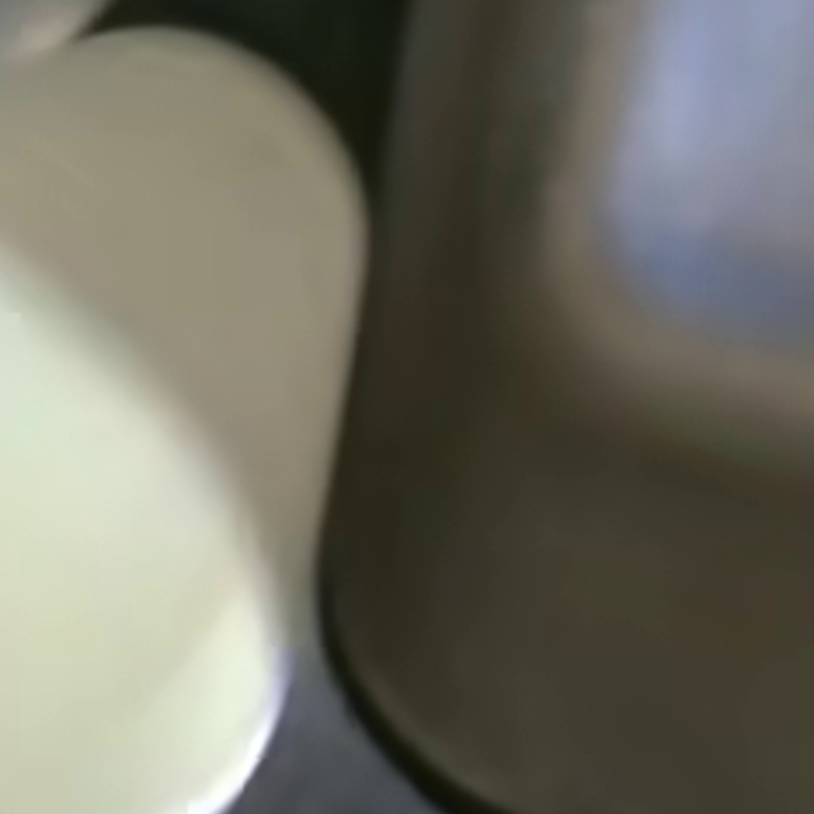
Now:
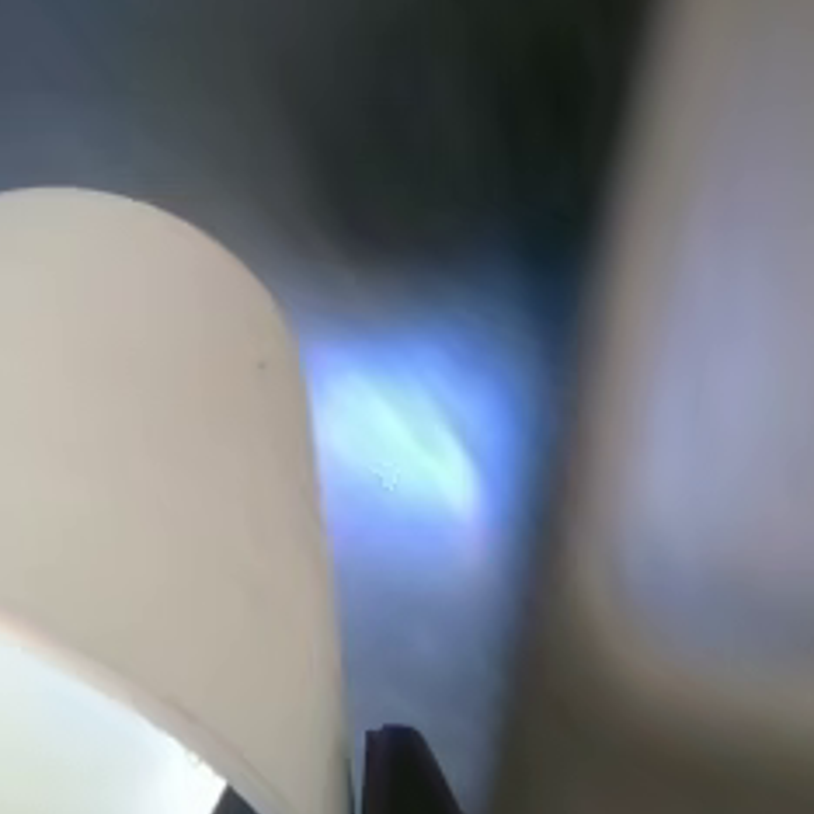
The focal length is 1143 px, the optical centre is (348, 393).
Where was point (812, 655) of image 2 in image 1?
[764, 313]
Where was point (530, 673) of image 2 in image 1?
[357, 329]
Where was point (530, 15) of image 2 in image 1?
out of view
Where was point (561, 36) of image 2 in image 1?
out of view
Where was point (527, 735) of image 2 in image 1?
[357, 412]
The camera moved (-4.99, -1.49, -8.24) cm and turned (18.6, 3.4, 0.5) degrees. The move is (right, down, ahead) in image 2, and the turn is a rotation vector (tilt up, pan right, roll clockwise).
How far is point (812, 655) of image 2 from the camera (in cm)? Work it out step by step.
Same point in image 1: (764, 313)
Lens distortion: small
Without the rotation = (764, 313) rotated by (-18.6, -3.4, -0.5) degrees = (700, 685)
Disparity in x = 700 - 812 = -112 px
Pixels from centre = 700 - 348 = 352 px
Depth = (focal length × move right - pixels from centre × move ahead) / disparity = (1143 × (-4.99) - 352 × (-8.24)) / (-112) = (-5703.57 - (-2900.48)) / (-112) = -2803.09 / (-112) = 25.0 cm
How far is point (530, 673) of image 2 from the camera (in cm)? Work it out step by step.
Same point in image 1: (357, 329)
Lens distortion: small
Without the rotation = (357, 329) rotated by (-18.6, -3.4, -0.5) degrees = (289, 708)
Disparity in x = 289 - 530 = -241 px
Pixels from centre = 289 - 348 = -59 px
Depth = (focal length × move right - pixels from centre × move ahead) / disparity = (1143 × (-4.99) - (-59) × (-8.24)) / (-241) = (-5703.57 - 486.16) / (-241) = -6189.73 / (-241) = 25.7 cm
